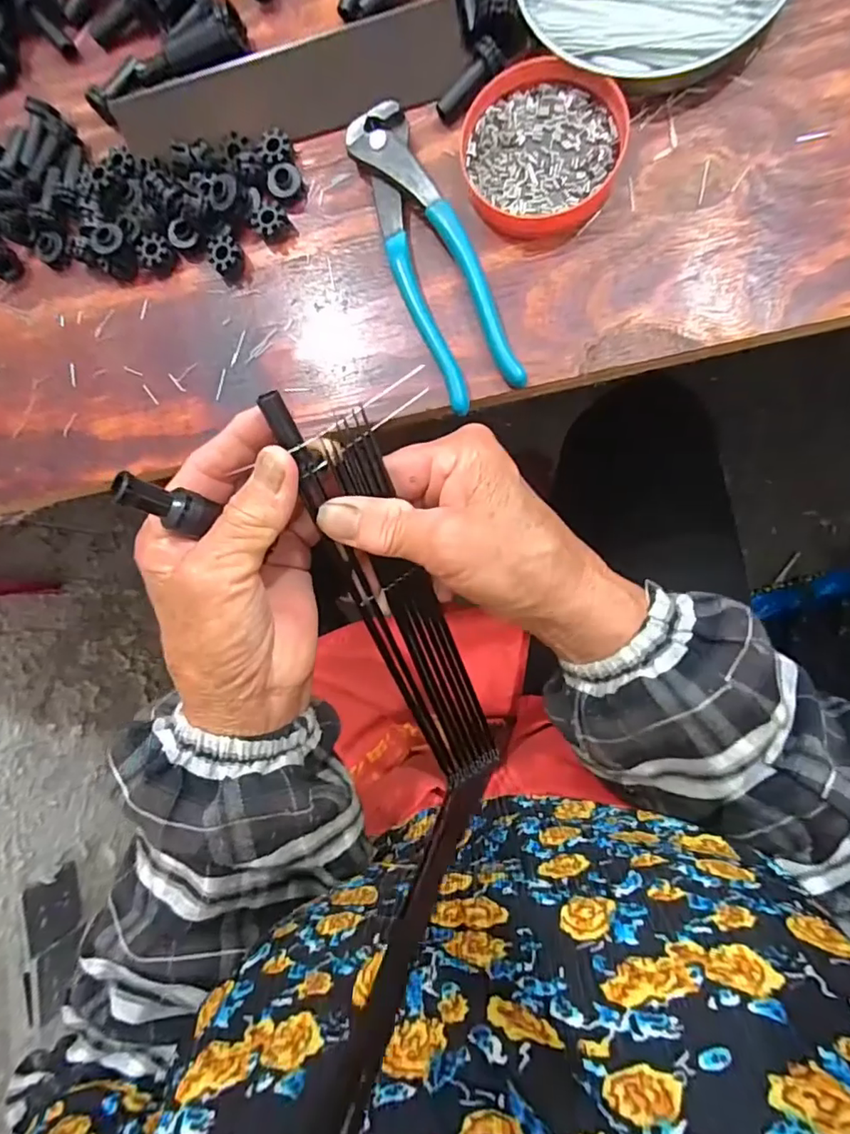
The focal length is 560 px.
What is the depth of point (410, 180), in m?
0.28
